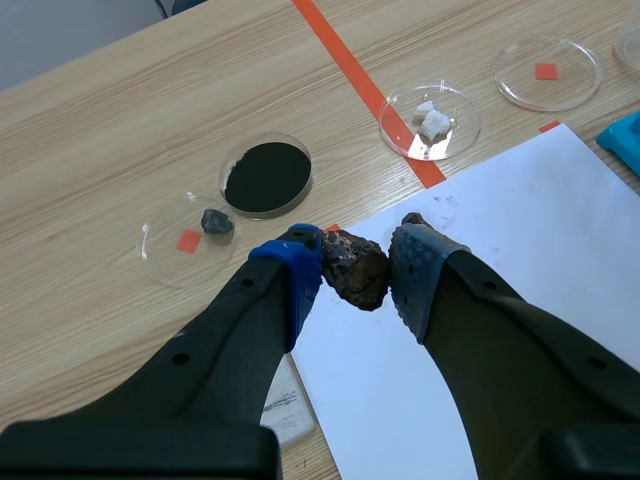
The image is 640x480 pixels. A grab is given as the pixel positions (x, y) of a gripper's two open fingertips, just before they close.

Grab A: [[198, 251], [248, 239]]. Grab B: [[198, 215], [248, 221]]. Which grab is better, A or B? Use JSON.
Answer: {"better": "B", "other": "slips"}

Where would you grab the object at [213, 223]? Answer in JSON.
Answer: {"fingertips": [[199, 243], [240, 211]]}

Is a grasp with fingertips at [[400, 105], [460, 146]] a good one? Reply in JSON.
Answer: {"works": true}

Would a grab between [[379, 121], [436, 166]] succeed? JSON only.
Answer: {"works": false, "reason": "misses"}

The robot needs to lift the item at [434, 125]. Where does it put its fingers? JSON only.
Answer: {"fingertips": [[408, 138], [452, 113]]}

